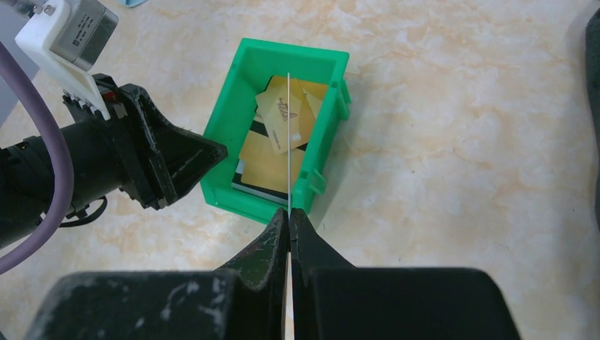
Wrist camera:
<question>Depth reading at the spot at 379,321?</question>
<answer>3.1 centimetres</answer>
<question>From where this photo was taken, how far away is the spot at 412,226?</question>
<answer>31.0 centimetres</answer>
<question>Distance, the green bin @ 221,134 to the spot at 458,156?</question>
<answer>24.8 centimetres</answer>
<question>Distance of the spot at 458,156 from the lens?</question>
<answer>31.3 centimetres</answer>
